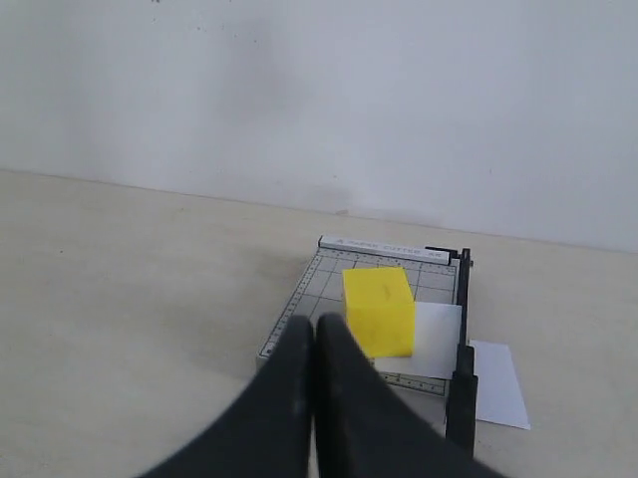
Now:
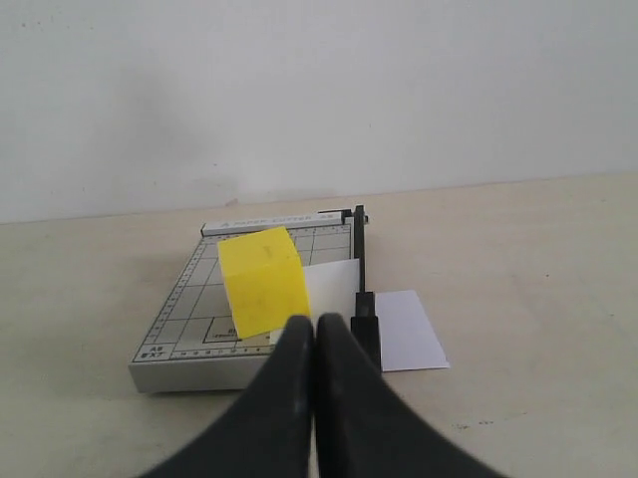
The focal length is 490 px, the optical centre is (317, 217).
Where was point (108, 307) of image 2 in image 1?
[232, 292]
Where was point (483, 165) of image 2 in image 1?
[598, 229]
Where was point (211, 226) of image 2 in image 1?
[328, 240]
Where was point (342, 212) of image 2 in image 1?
[449, 253]
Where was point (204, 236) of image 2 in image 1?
[320, 247]
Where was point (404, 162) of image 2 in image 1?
[516, 210]
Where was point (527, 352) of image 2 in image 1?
[608, 434]
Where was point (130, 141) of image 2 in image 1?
[266, 143]
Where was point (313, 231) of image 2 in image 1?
[420, 266]
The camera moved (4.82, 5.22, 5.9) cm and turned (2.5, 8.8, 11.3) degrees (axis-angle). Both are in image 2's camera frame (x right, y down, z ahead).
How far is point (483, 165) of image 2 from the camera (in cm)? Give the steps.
In image 1: (598, 229)
Lens distortion: small
With the camera's turn undone = (598, 229) rotated by (-2.5, -8.8, -11.3) degrees = (505, 204)
Parallax in y = 204 − 165 = 39 px
Pixels from centre = 204 − 217 = -13 px
Depth = (focal length × move down − pixels from centre × move ahead) ÷ parallax = (490 × 5.22 − (-13) × 5.9) ÷ 39 = (2557.8 − (-76.7)) ÷ 39 = 2634.5 ÷ 39 = 67.6 cm
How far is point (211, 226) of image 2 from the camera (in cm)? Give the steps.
In image 1: (328, 240)
Lens distortion: small
With the camera's turn undone = (328, 240) rotated by (-2.5, -8.8, -11.3) degrees = (259, 266)
Parallax in x = 259 − 211 = 48 px
Pixels from centre = 259 − 317 = -58 px
Depth = (focal length × move right − pixels from centre × move ahead) ÷ parallax = (490 × 4.82 − (-58) × 5.9) ÷ 48 = (2361.8 − (-342.2)) ÷ 48 = 2704 ÷ 48 = 56.3 cm
